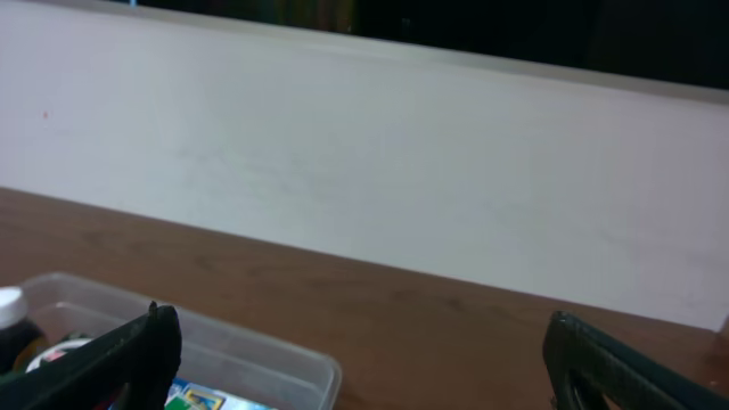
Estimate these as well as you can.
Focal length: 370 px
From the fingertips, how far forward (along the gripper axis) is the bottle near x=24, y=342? 16.1 cm along the approach axis.
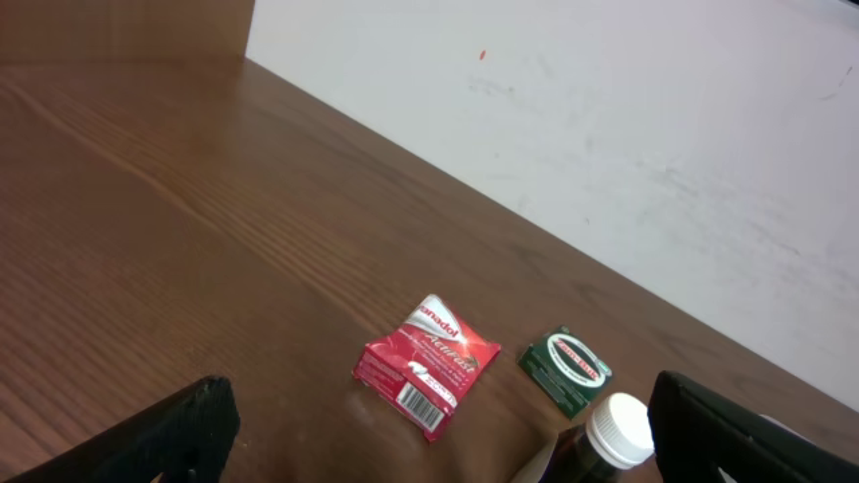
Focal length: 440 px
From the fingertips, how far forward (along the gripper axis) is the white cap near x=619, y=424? 7.4 cm along the approach axis.
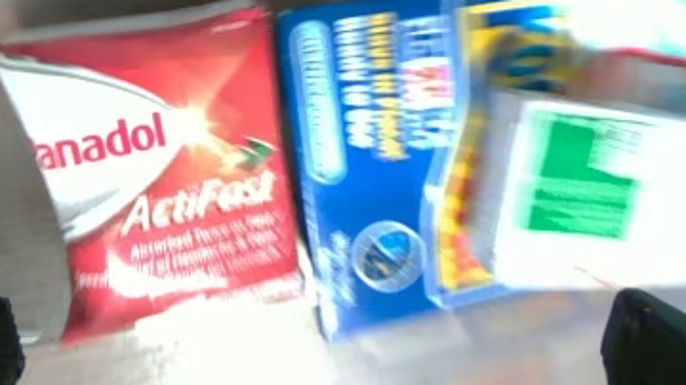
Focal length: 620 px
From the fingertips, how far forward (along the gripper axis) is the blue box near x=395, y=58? 9.0 cm along the approach axis.
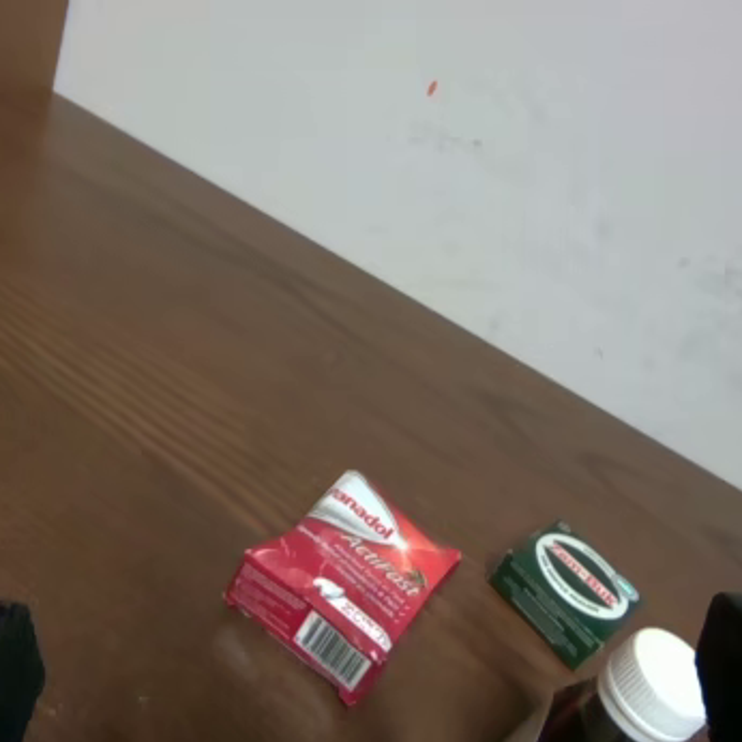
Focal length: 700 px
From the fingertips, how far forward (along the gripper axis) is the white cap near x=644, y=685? 7.3 cm along the approach axis.
